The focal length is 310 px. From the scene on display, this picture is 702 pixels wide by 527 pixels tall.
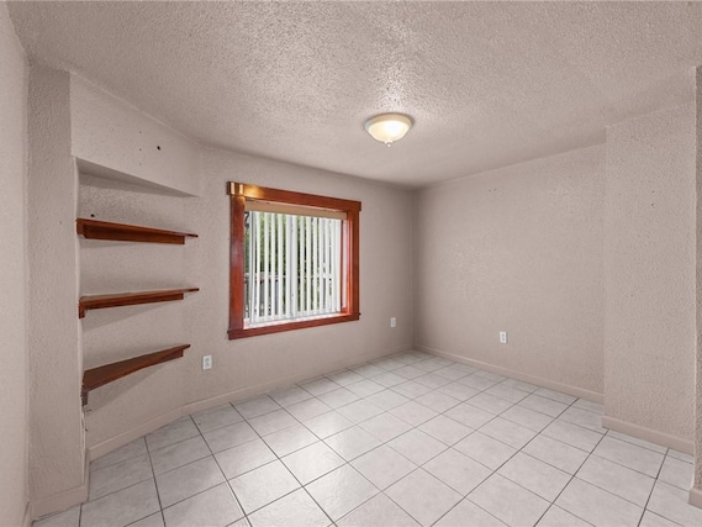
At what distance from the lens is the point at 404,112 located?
2120mm

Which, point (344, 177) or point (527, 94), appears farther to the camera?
point (344, 177)

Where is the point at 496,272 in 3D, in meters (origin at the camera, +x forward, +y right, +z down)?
(3.43, 1.64, 0.10)

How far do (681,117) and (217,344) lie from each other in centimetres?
388

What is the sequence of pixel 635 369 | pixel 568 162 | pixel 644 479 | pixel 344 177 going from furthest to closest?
pixel 344 177 → pixel 568 162 → pixel 635 369 → pixel 644 479

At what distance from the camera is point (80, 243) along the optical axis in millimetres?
2109

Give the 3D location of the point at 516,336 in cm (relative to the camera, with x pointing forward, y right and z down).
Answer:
(327, 178, 78)

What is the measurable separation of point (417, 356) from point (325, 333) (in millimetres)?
1396

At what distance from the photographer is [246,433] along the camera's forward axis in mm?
2378

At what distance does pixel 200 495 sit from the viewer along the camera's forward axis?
5.74ft

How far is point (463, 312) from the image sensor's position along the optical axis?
12.4 feet

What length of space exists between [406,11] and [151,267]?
2354 mm

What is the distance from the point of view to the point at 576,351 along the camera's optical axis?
2.82 meters

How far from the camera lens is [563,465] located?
1.87 m

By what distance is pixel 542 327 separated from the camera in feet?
10.1

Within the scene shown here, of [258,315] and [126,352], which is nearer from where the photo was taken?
[126,352]

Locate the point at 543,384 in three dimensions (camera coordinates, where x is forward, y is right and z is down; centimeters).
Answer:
(305, 194, 122)

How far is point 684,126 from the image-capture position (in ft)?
6.41

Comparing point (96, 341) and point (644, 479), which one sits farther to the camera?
point (96, 341)

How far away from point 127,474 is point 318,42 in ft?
8.56

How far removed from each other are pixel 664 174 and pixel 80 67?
3.57m

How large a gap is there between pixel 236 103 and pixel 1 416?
74.2 inches

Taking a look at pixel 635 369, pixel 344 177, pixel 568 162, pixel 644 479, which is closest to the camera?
pixel 644 479
